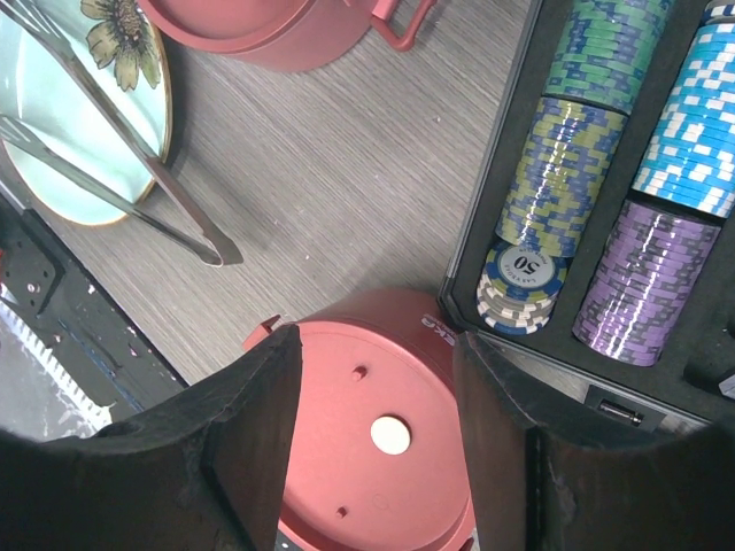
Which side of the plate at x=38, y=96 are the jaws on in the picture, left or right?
right

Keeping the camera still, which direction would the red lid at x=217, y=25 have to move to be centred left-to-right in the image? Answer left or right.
right

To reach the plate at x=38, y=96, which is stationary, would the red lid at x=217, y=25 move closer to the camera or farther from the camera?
farther

